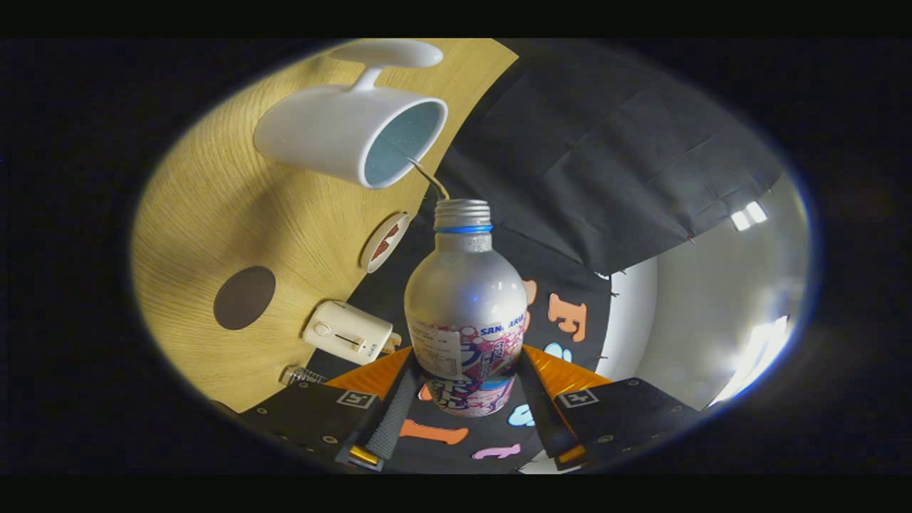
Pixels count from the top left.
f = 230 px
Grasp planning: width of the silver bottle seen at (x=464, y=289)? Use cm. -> 6.0
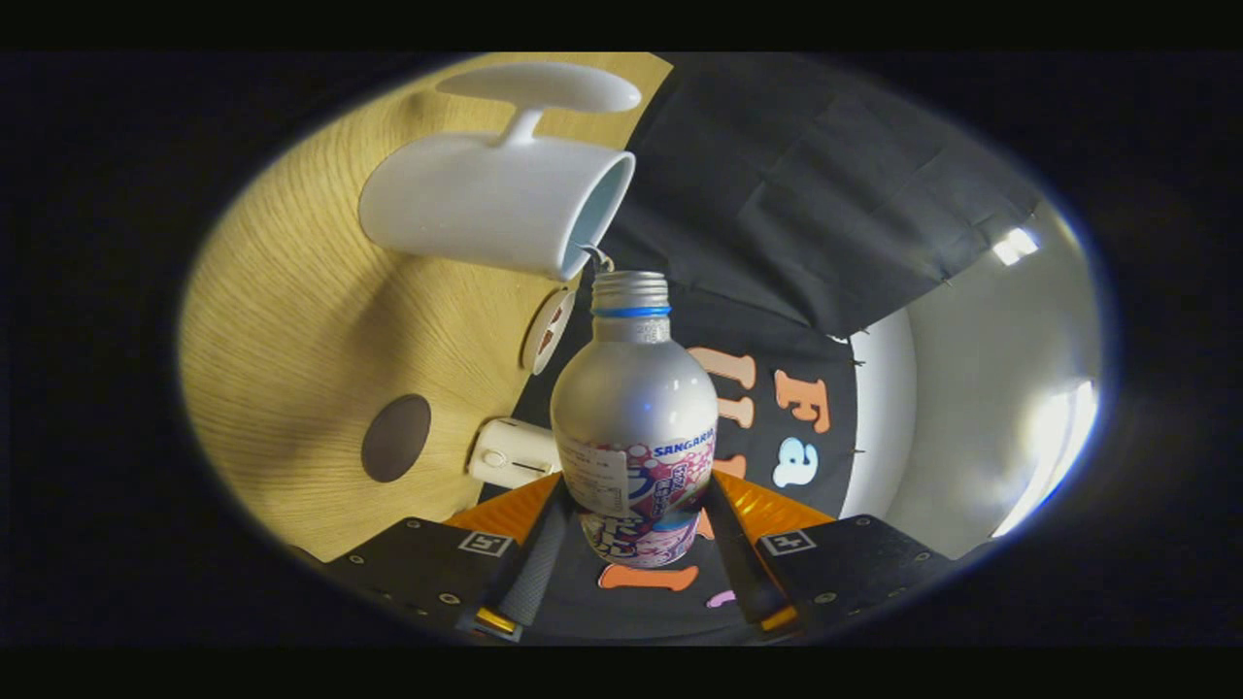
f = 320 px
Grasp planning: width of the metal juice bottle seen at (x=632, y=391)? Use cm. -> 5.9
